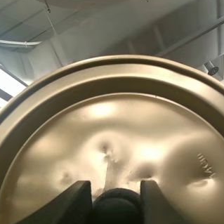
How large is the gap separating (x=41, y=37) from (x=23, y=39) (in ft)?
0.30

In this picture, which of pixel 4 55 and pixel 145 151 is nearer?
pixel 145 151

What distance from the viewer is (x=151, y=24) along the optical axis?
1.64 metres

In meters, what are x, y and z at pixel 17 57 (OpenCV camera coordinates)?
(-0.518, -0.298, 1.593)

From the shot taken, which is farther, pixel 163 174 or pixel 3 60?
pixel 3 60

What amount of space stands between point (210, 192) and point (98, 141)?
6.2cm

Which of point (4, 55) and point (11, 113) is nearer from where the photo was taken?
point (11, 113)

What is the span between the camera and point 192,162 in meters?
0.13

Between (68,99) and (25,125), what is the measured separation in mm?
26

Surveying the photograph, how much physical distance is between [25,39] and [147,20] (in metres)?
0.68

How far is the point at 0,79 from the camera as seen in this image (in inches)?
42.36

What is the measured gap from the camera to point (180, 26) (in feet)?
5.57

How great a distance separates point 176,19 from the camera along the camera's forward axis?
5.395 ft

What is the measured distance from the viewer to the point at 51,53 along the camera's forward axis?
1645 millimetres

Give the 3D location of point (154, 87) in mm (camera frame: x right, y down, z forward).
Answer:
(23, -13, 144)

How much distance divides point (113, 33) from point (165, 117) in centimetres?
155.1

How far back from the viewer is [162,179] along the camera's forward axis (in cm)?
13.3

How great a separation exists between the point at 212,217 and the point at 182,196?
0.057 feet

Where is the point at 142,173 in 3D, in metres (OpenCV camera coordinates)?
(0.016, 0.031, 0.135)

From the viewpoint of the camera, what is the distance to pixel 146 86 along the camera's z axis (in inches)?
5.72

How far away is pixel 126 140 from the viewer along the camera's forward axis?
0.14 meters
